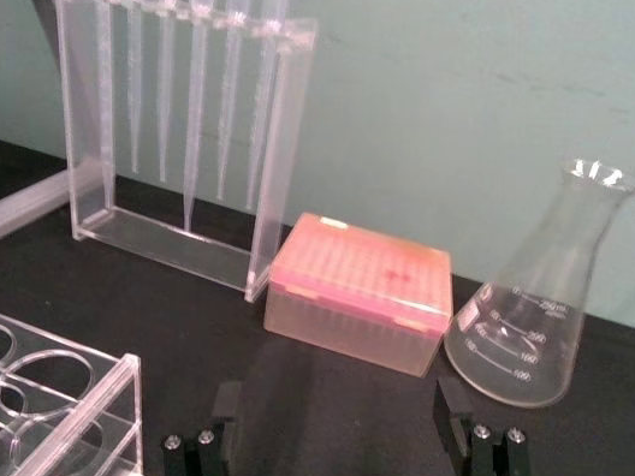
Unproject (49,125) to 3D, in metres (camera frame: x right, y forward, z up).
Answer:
(-0.479, 0.830, 0.201)

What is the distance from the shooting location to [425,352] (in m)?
0.303

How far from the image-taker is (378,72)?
26.14 inches

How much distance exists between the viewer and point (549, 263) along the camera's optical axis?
0.283m

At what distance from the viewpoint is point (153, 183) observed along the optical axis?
82.5 centimetres

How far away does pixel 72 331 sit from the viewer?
286 mm

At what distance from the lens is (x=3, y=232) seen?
1.137ft

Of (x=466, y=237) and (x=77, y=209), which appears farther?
(x=466, y=237)

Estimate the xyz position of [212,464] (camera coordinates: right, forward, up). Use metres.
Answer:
(-0.029, 0.127, -0.062)

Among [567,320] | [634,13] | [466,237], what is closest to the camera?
[567,320]

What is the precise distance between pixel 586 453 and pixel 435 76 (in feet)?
1.636

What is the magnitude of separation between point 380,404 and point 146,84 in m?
0.649

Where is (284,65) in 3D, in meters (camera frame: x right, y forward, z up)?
(-0.019, 0.275, 0.100)

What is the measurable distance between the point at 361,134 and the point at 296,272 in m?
0.458

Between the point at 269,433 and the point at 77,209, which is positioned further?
the point at 77,209

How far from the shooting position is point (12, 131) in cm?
85.7

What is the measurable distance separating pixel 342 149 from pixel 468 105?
0.191 metres

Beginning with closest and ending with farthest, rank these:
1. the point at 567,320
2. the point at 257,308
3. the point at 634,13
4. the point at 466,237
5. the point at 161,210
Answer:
the point at 567,320, the point at 257,308, the point at 161,210, the point at 634,13, the point at 466,237

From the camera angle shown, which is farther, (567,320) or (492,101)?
(492,101)

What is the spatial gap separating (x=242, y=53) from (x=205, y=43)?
0.421m

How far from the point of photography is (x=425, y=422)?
0.930 feet

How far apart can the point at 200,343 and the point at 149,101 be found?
57.3 centimetres

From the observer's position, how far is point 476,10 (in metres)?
0.598
